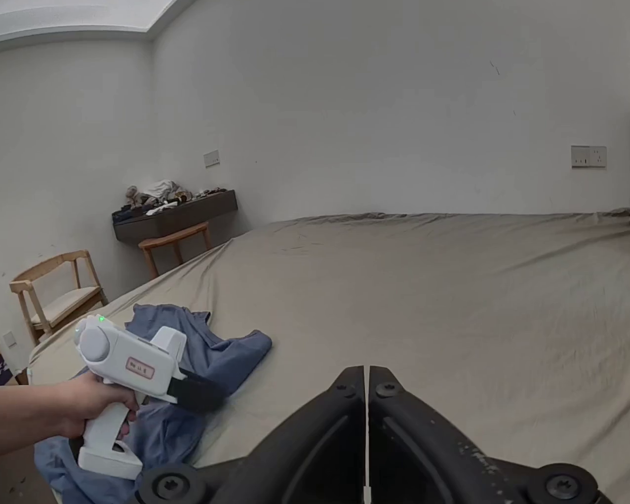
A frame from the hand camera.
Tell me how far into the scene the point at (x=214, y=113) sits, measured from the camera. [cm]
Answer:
173.1 cm.
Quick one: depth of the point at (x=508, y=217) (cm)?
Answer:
94.0 cm.
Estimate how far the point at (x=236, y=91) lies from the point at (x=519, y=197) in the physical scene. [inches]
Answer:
67.0 in.
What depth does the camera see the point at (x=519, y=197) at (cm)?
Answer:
95.5 cm.
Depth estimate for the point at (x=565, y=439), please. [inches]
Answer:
7.0 in.
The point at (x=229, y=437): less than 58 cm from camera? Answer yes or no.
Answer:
Yes.
